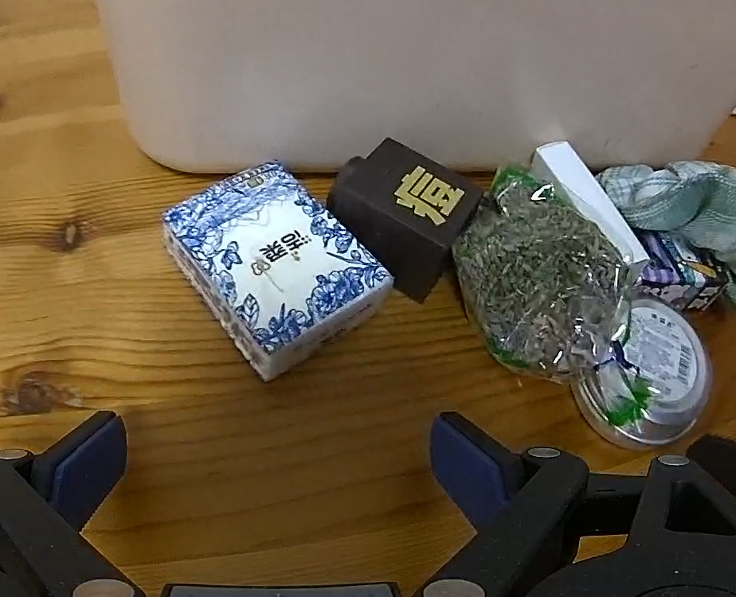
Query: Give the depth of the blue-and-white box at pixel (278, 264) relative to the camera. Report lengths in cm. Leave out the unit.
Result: 17.4
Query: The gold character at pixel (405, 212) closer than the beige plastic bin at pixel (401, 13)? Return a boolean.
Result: False
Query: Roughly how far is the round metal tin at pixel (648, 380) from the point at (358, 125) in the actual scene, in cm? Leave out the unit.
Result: 12.8
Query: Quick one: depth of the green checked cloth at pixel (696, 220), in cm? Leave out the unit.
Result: 19.0
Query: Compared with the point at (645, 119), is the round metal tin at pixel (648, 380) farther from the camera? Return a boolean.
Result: False
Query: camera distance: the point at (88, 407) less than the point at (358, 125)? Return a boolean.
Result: True
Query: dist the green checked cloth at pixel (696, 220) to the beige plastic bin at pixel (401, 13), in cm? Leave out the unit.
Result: 12.6
